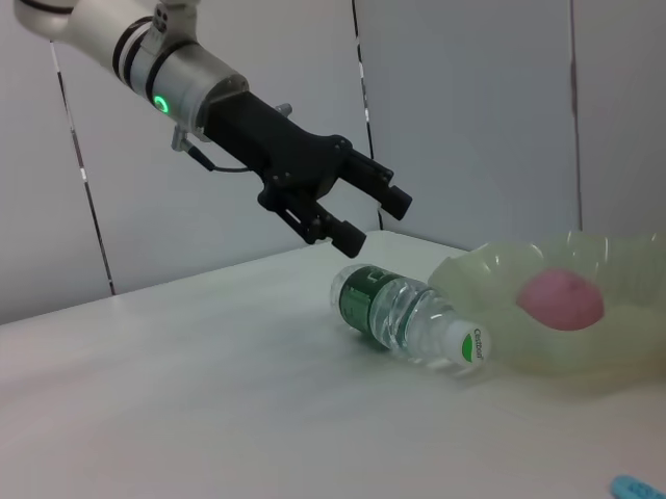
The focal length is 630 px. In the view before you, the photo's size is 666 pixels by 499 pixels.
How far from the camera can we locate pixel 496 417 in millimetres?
407

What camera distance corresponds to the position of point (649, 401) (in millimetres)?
402

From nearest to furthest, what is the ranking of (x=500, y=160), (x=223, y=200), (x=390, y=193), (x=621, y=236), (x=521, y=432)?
(x=521, y=432)
(x=390, y=193)
(x=621, y=236)
(x=500, y=160)
(x=223, y=200)

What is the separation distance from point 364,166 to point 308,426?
0.613ft

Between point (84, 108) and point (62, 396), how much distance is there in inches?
15.48

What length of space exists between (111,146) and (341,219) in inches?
13.19

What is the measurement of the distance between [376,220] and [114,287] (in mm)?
388

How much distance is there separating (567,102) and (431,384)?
1.001ft

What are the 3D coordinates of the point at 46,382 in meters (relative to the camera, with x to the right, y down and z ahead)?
(-0.263, 0.118, 0.569)

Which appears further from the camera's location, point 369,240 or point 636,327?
point 369,240

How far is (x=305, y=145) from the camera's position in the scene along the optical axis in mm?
442

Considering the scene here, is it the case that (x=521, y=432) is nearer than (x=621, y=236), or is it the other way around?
(x=521, y=432)

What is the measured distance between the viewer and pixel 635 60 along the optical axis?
517 millimetres

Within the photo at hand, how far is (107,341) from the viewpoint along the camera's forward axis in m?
0.649

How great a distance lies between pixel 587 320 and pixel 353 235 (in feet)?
0.634

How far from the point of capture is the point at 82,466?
0.422m

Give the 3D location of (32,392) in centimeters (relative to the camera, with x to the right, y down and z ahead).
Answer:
(-26.7, 12.3, 55.2)

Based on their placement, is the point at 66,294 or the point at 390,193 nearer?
the point at 390,193

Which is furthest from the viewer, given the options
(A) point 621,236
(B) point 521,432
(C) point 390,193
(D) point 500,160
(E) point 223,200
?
(E) point 223,200

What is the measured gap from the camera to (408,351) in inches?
18.76

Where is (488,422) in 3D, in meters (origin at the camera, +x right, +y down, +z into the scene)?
(0.094, 0.109, 0.403)

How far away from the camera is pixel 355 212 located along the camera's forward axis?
0.952 meters

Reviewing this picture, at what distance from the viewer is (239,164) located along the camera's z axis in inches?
34.03
